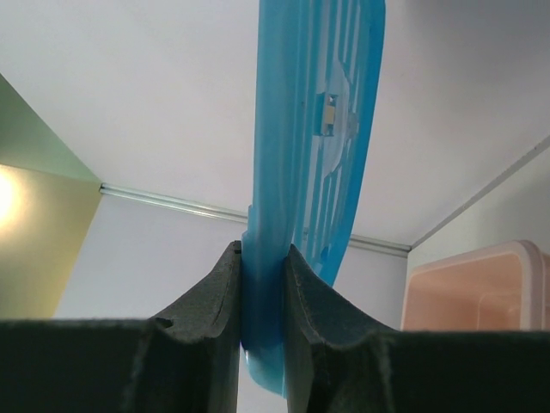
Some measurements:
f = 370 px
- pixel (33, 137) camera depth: 145.7 cm.
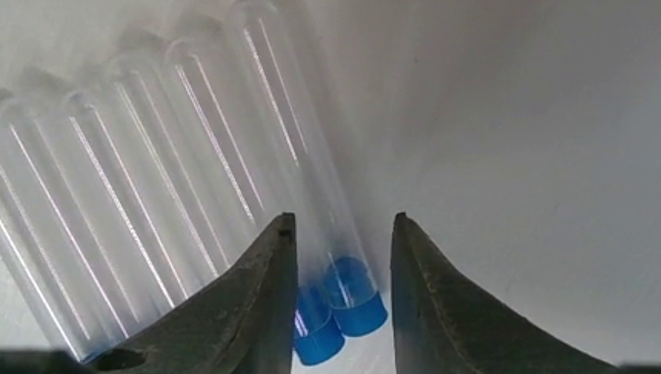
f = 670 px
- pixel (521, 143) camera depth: 16.3 cm.
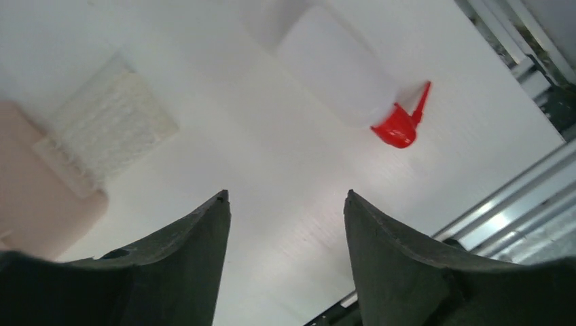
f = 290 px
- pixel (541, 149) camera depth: 29.9 cm.
